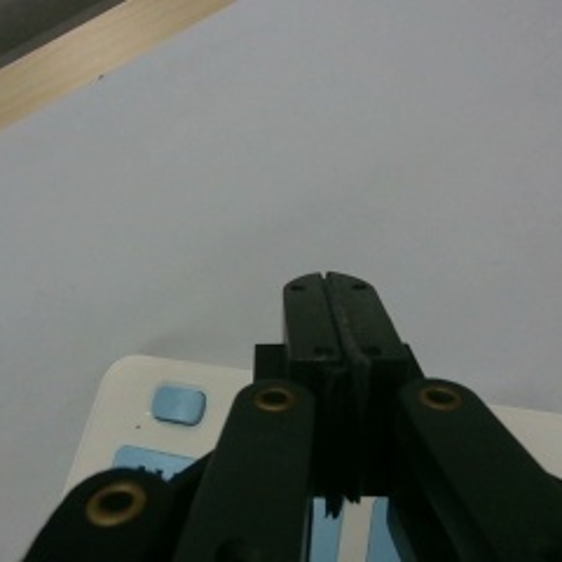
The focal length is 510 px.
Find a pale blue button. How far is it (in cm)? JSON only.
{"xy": [179, 403], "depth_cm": 17.1}
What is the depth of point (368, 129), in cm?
25.2
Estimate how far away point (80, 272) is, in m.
0.245
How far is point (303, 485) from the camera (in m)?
0.055
